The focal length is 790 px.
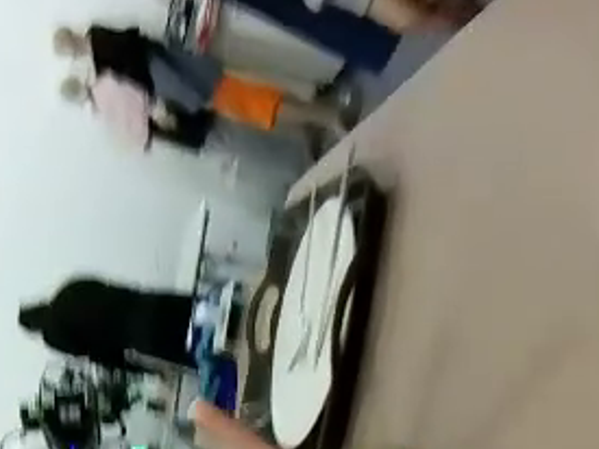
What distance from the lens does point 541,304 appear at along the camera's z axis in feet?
1.412

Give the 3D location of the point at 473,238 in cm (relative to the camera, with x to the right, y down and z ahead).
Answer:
(12.0, 0.8, 53.4)

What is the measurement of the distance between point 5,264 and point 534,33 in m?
5.366

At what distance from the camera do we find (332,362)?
0.705 metres

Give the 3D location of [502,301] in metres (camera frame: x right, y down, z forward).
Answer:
(0.126, 0.045, 0.476)

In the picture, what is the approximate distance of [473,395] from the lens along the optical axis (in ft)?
1.581

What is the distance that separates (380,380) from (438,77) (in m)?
0.255

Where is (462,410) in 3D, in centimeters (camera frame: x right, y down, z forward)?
(10.7, 11.6, 49.2)

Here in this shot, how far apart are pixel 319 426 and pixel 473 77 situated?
342 millimetres

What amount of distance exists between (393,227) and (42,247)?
5.133 meters

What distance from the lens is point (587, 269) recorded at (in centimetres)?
39.3

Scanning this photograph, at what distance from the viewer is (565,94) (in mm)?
447

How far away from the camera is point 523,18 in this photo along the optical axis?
51.2 cm

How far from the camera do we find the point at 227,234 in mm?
5600

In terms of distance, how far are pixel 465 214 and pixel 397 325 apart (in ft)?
0.414

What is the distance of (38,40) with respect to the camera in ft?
18.488

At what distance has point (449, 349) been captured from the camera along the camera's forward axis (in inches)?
20.97
